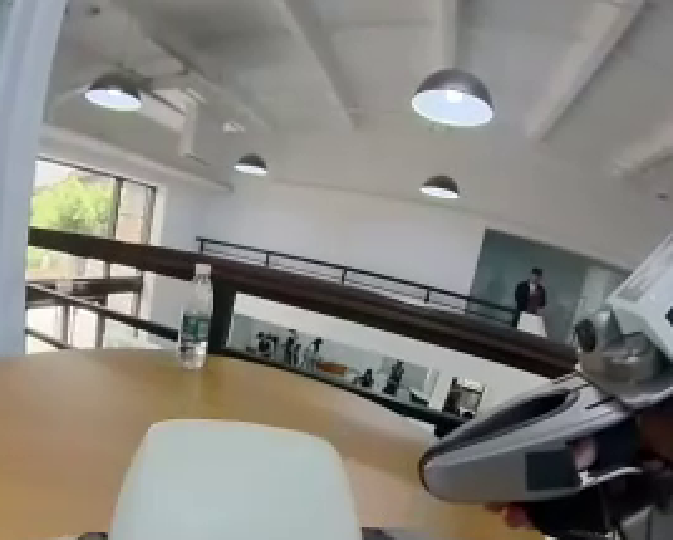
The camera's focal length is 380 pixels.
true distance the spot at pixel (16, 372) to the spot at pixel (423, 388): 6.4 m
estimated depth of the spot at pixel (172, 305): 5.8 m
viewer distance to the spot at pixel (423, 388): 6.3 m
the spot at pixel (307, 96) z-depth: 5.5 m
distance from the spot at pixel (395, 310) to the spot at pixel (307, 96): 5.3 m
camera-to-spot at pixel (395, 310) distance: 0.8 m
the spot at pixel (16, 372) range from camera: 0.5 m
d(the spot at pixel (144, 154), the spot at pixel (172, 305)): 2.4 m
